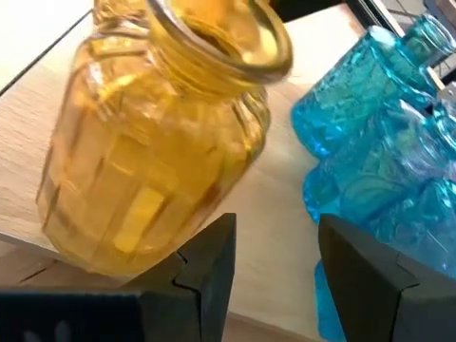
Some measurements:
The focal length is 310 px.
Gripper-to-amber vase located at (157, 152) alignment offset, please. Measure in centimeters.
left: 3.8 cm, then up: 3.1 cm

